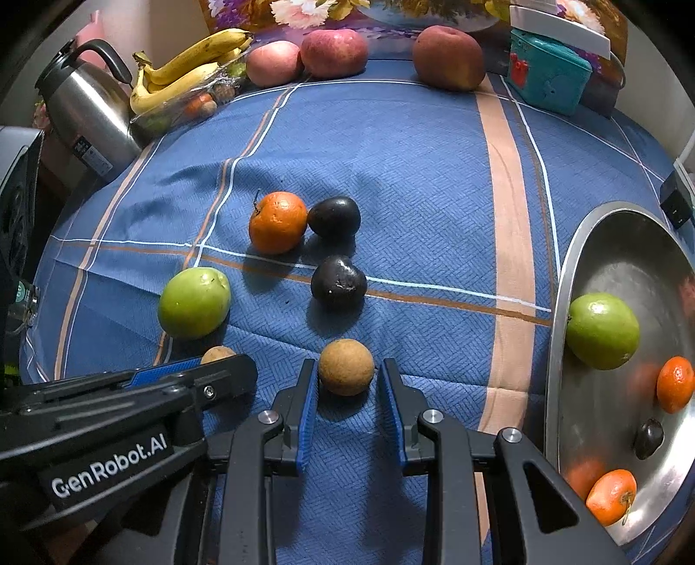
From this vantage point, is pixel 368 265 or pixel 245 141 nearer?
pixel 368 265

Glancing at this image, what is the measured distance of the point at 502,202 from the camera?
0.141 meters

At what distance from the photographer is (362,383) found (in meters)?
0.113

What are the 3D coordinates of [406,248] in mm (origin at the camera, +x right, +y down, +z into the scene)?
(33, -28, 144)

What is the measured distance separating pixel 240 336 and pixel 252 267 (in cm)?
4.4

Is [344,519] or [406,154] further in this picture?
[406,154]

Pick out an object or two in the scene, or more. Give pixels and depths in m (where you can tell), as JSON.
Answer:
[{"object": "black adapter", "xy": [675, 202]}, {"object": "teal box", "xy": [547, 74]}, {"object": "green fruit", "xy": [603, 331]}, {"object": "steel bowl", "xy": [564, 304], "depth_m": 0.090}, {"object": "steel kettle", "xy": [89, 104]}]

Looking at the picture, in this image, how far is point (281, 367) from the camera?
13.6 cm

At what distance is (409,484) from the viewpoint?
0.105m

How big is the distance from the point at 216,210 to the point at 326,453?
0.185 m

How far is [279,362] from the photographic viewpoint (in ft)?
0.451

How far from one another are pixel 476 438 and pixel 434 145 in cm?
18.3

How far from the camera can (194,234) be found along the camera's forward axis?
180mm

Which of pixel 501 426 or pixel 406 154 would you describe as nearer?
pixel 501 426

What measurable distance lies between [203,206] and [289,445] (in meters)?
0.198

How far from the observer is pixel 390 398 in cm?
9.5

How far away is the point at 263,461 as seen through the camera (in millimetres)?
60

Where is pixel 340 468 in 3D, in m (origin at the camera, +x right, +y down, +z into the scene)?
(-0.003, 0.084, 0.114)
